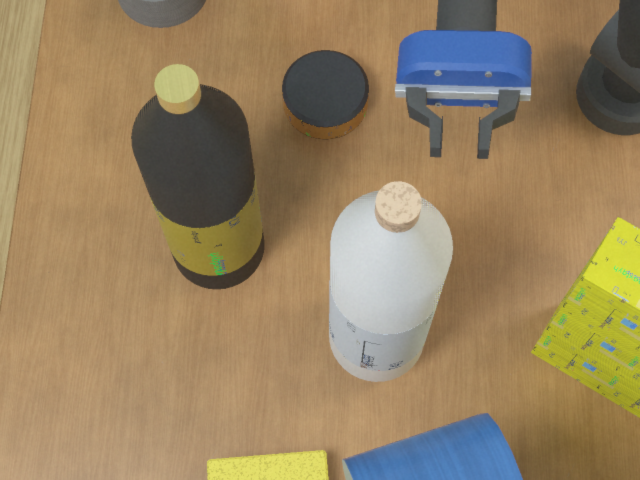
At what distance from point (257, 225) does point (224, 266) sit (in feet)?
0.158

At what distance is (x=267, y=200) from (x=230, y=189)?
22.2cm

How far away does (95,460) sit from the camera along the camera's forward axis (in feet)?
3.116

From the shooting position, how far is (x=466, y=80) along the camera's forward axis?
29.00 inches

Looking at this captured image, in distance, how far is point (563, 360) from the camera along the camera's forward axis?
95.1 centimetres

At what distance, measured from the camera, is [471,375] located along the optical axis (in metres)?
0.976

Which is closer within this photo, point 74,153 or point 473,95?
point 473,95

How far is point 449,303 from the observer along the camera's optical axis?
3.283 ft

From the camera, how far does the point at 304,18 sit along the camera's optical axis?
1112 mm

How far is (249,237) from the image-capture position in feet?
3.057

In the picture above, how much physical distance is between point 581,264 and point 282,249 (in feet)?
0.927

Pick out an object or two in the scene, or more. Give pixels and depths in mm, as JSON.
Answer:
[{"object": "can", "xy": [325, 94], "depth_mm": 1041}]

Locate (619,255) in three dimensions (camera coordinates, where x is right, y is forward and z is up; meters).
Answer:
(0.220, 0.791, -0.011)

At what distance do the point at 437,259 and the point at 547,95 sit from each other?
1.287 ft

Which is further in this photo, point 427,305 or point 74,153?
point 74,153

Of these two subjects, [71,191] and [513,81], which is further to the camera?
[71,191]

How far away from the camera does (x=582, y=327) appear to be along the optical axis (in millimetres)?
864

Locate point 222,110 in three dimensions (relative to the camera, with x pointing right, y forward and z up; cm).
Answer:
(-7.0, 77.8, 9.4)
